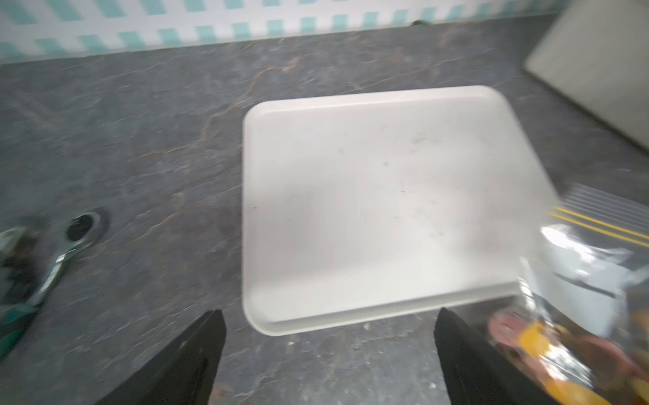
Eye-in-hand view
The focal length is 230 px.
The gripper's remaining advance to be level with the ziploc bag at [573, 332] is 5.3 cm.
The left/right displacement of the white tray at [400, 197] relative to the tool tip is 9.0 cm right.
Looking through the wrist camera, the vertical separation between the gripper's forward line and the ziploc bag at [573, 332] is 8.5 cm down.
